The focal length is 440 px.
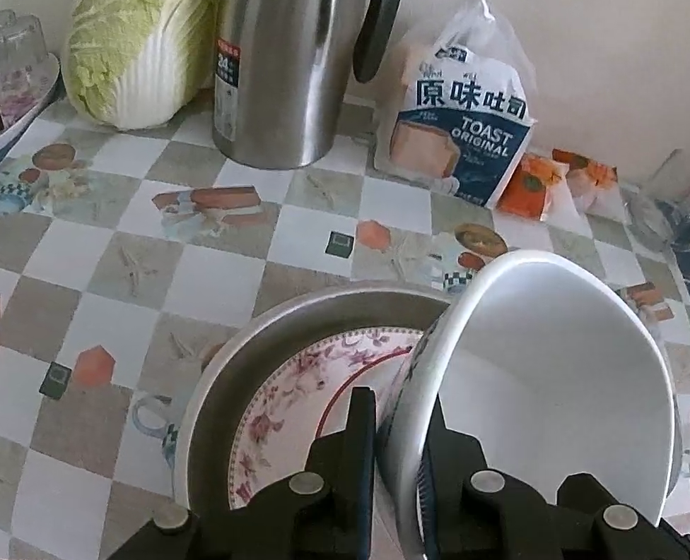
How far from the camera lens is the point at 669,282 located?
421 mm

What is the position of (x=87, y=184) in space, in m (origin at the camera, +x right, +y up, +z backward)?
(-0.241, 0.088, -0.344)

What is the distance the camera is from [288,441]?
0.225 metres

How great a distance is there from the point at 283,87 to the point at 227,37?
66 millimetres

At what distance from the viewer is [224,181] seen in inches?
14.90

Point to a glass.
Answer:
[665, 211]

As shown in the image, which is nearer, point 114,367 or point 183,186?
point 114,367

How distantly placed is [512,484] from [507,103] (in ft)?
1.082

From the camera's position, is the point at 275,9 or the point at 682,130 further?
the point at 682,130

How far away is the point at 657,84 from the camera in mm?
402

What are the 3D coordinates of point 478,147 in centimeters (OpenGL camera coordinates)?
(11.7, 11.9, -35.9)

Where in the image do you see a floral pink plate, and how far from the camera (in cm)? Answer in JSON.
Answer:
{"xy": [312, 390], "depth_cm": 24.2}

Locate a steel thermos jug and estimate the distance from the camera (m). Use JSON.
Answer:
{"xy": [299, 15], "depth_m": 0.291}

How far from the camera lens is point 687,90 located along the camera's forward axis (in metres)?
0.394

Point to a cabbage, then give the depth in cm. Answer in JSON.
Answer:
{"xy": [143, 22], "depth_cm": 28.0}

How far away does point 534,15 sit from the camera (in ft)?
1.247

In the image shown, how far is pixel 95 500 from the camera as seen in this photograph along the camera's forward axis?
0.209m

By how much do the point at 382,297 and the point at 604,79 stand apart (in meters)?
0.416

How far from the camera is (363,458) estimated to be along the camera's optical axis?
0.287 ft

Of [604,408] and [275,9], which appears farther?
[275,9]

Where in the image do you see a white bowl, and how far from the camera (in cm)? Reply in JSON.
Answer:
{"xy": [562, 380], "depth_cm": 15.3}

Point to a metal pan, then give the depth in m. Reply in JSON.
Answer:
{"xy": [279, 340], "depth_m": 0.242}

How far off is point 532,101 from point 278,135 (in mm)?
225
